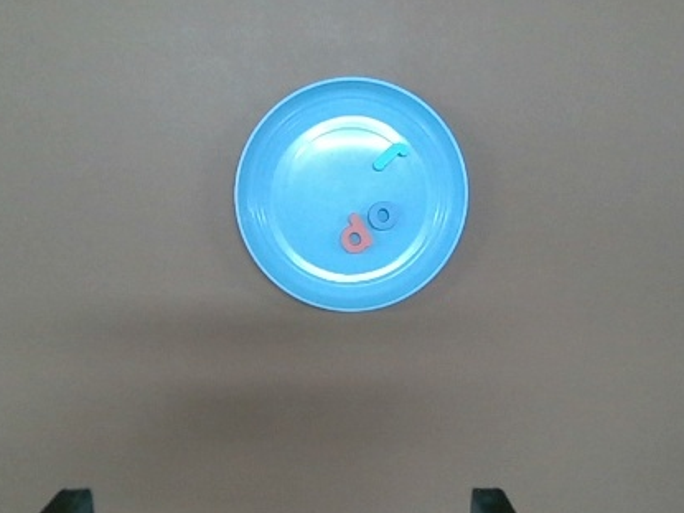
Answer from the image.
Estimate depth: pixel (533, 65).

About 22.2 in

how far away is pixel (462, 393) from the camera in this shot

About 23.5 in

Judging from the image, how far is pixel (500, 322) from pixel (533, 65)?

About 9.1 in

